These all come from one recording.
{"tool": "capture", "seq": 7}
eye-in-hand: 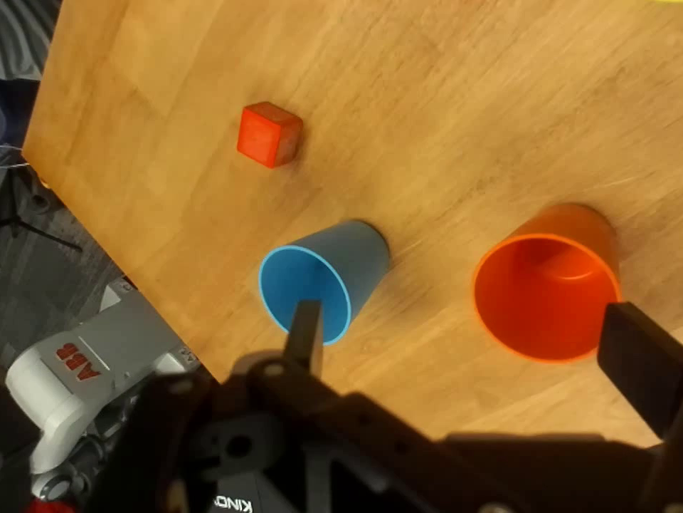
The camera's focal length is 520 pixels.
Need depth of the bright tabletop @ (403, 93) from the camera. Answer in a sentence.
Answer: The camera sees the bright tabletop @ (403, 93) at a depth of 35.4 cm.
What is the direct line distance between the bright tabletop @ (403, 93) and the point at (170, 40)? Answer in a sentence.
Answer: The Euclidean distance from the bright tabletop @ (403, 93) to the point at (170, 40) measures 21.5 cm.
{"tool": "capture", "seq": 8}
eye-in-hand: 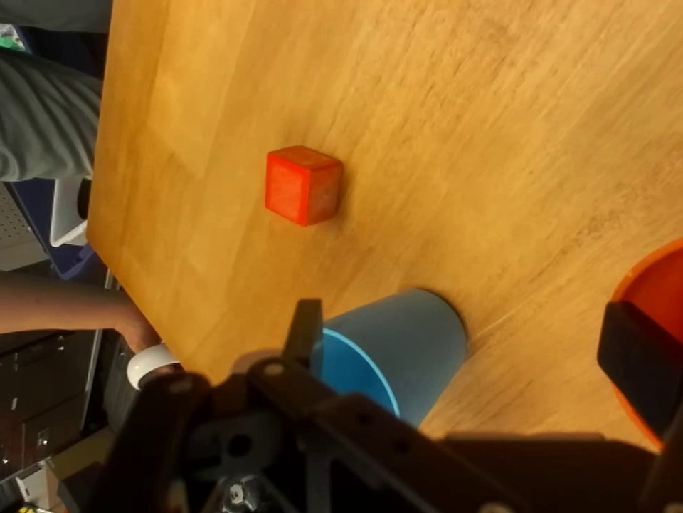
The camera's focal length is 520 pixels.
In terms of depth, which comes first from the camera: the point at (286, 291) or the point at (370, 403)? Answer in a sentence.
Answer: Of the point at (286, 291) and the point at (370, 403), the lower depth value goes to the point at (370, 403).
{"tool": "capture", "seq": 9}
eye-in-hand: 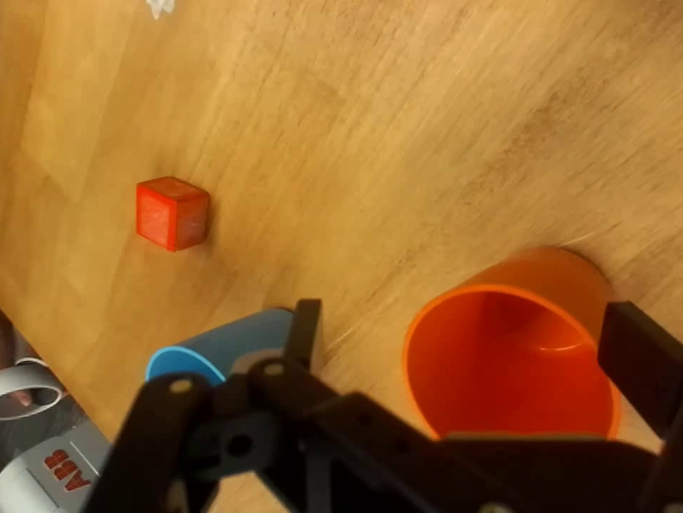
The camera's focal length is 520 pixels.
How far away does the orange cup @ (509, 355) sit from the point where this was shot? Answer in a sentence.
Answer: The camera is separated from the orange cup @ (509, 355) by 25.2 cm.
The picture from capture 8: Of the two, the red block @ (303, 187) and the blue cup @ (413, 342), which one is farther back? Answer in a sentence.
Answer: As for the red block @ (303, 187) and the blue cup @ (413, 342), the farther away is the red block.
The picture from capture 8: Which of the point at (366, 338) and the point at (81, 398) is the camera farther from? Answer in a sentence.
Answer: Out of the point at (366, 338) and the point at (81, 398), the one further from the camera is the point at (81, 398).
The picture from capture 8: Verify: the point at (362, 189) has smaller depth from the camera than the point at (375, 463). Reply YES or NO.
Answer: NO
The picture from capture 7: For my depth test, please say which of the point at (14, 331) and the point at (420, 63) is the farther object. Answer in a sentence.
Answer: Between the point at (420, 63) and the point at (14, 331), the one that lies farther from the camera is the point at (14, 331).
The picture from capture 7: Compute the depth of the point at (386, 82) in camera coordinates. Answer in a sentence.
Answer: The z-distance from the camera to the point at (386, 82) is 35.7 cm.
